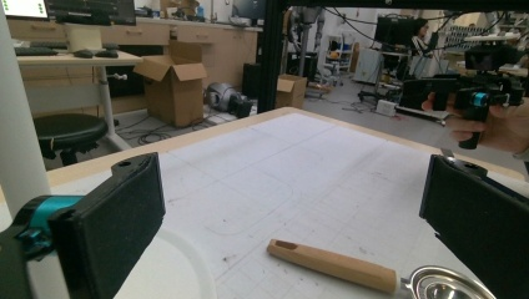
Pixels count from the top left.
**Question:** Give your best guess for how wide the wooden handle @ x=357, y=270 is. Give it in cm. Roughly is fine. Leave out the unit.
**Answer:** 2

**Question:** Let me know the depth of the wooden handle @ x=357, y=270. Give it in cm. Roughly is fine. Leave out the unit.
**Answer:** 25

**Question:** Need the wooden handle @ x=357, y=270's length. Give it in cm. Roughly is fine. Leave out the unit.
**Answer:** 12

